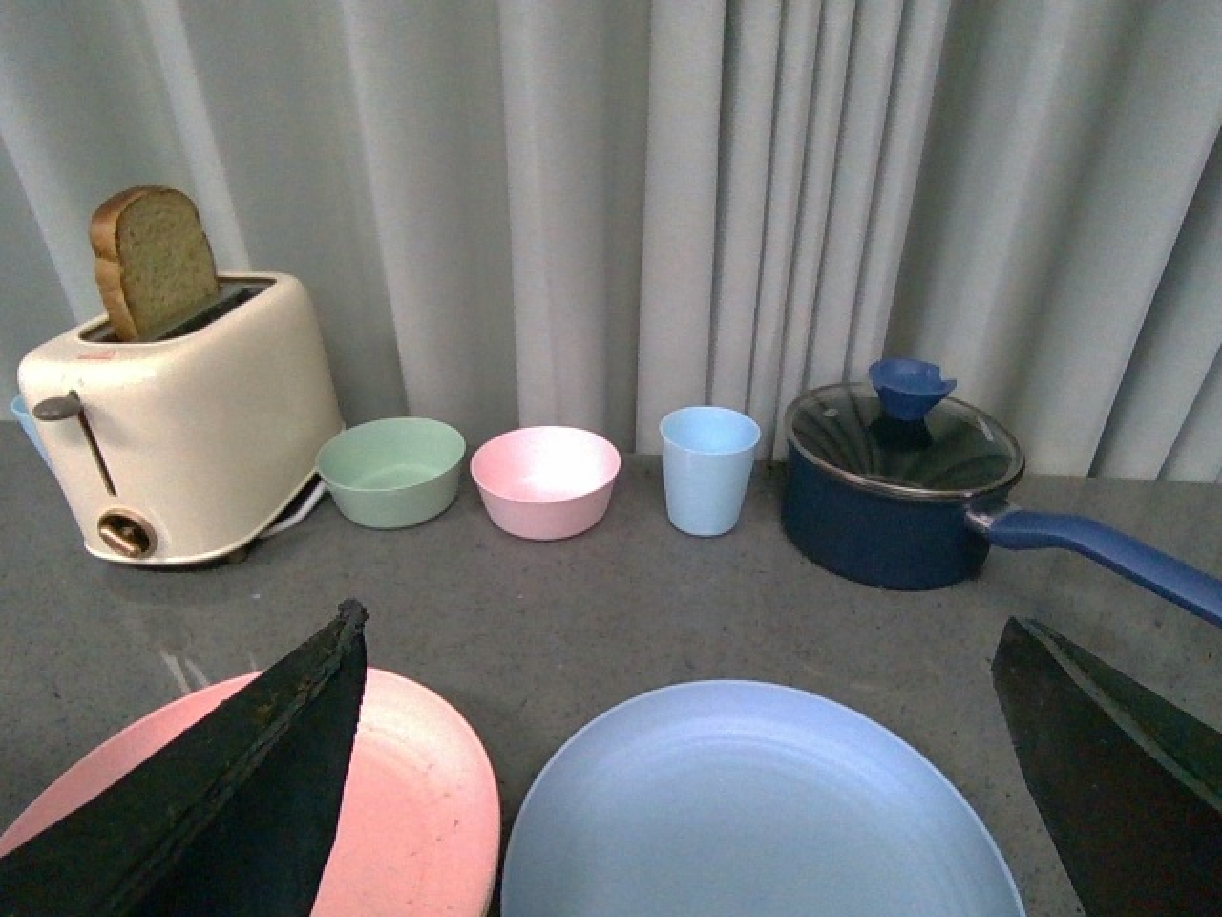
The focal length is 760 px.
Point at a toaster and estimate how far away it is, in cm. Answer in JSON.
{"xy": [184, 438], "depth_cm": 49.0}
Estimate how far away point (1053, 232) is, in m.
0.584
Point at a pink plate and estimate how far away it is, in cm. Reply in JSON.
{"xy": [417, 841], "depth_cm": 36.2}
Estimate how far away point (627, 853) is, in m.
0.360
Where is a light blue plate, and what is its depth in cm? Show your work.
Position in the image: (711, 797)
Endpoints: (526, 798), (963, 798)
Apparent size = 963 − 526 = 437 px
Actual size ≈ 21.0 cm
Distance from the camera = focal length × actual size ÷ apparent size = 760 × 21.0 ÷ 437 = 36.5 cm
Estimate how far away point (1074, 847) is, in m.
0.086
